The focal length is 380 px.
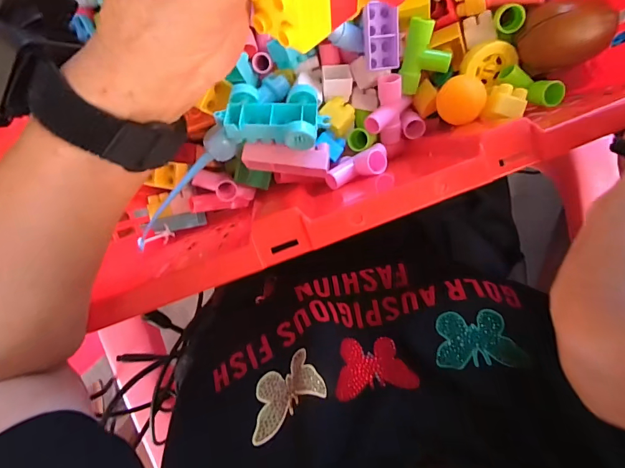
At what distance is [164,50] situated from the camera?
0.464 feet

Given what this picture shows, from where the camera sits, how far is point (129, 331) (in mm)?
378

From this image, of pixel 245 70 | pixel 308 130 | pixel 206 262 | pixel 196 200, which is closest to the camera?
pixel 206 262

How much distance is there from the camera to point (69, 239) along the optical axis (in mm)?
186

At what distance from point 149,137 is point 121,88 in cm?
2.4

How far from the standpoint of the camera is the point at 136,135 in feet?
0.54

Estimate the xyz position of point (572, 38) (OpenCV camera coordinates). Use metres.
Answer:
(0.197, -0.148, 0.291)

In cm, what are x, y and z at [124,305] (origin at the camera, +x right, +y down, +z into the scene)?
(-12.1, 4.6, 24.7)

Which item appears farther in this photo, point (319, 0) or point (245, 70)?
point (245, 70)

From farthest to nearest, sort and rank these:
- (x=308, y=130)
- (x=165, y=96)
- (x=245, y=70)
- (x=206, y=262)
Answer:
(x=245, y=70) > (x=308, y=130) > (x=206, y=262) > (x=165, y=96)

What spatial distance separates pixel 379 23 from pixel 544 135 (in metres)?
0.15

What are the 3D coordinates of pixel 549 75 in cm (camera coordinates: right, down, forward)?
(19.2, -12.8, 31.0)

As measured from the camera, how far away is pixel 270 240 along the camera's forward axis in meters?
0.24

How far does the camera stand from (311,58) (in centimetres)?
32.8

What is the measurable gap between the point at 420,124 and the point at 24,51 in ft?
0.92

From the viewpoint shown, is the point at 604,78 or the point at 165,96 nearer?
the point at 165,96

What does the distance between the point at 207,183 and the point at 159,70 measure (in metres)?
0.21

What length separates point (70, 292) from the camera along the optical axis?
0.20 meters

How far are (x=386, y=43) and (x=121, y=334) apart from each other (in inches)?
14.10

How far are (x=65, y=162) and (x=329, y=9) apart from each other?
132 mm

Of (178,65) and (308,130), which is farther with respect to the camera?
(308,130)

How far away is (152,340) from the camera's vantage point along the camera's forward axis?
1.245 ft

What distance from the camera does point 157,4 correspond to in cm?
12.9
